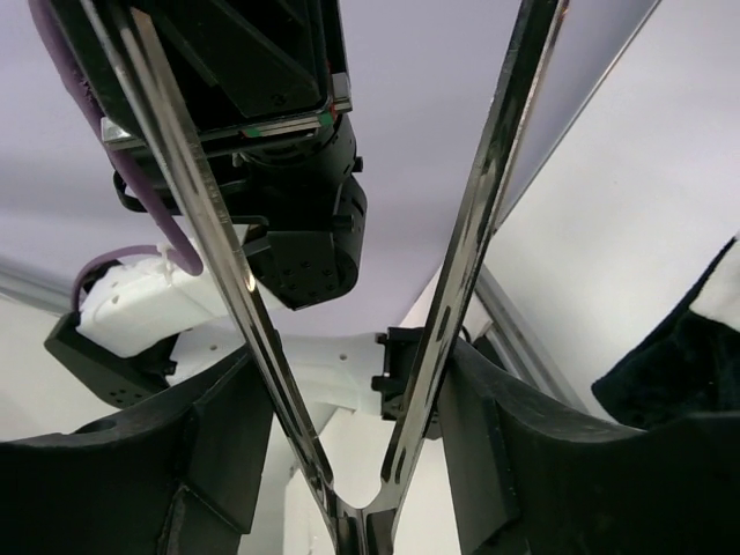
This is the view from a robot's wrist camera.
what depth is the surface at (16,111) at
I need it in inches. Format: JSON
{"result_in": 19.9}
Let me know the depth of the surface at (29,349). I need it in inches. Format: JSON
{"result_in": 25.9}
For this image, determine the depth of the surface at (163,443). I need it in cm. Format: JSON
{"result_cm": 6.8}
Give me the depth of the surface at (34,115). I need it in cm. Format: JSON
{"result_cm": 50.9}
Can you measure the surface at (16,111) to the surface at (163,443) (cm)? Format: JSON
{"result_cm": 60.9}
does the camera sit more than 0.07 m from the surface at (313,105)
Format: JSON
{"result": true}
